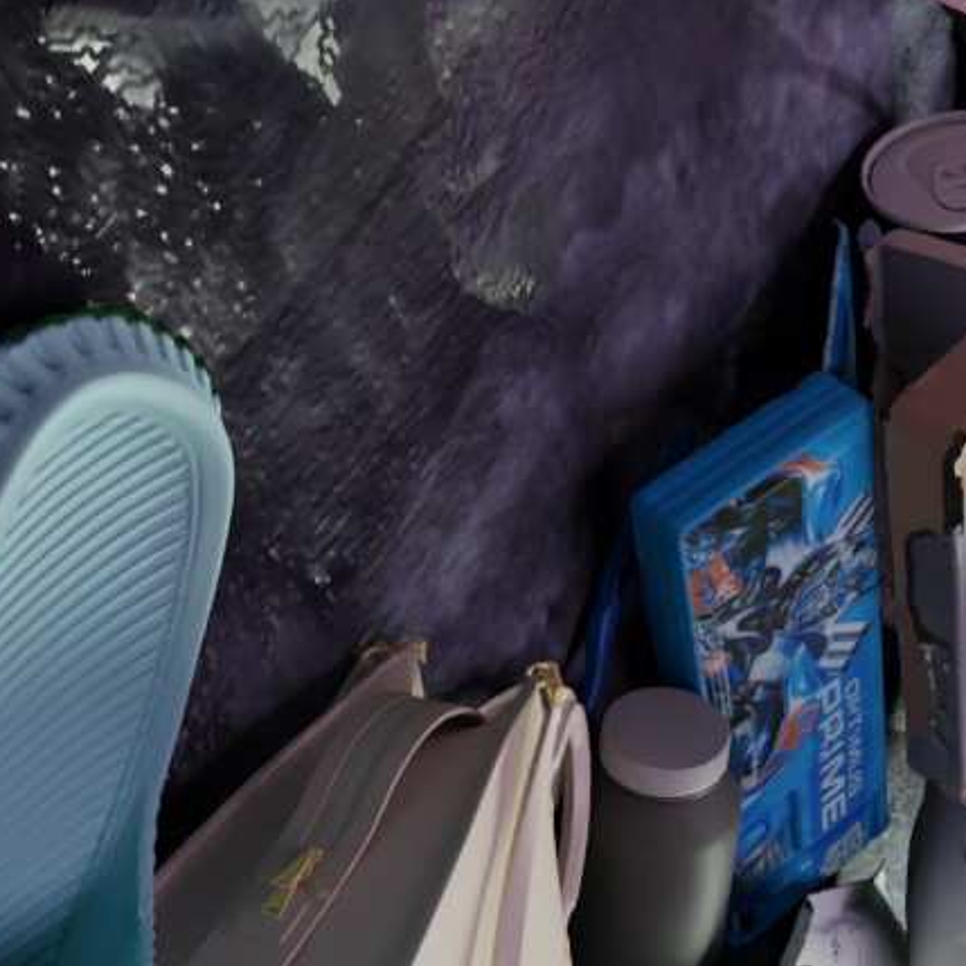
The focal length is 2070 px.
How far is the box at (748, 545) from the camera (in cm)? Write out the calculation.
Opposite edges: (839, 229), (880, 830)
Real size: about 22.9 cm
Size in the image = sqrt((880 - 839)^2 + (830 - 229)^2) = 602 px
Depth = focal length * real size / size in the image = 2070 * 22.9 / 602 = 78.7 cm
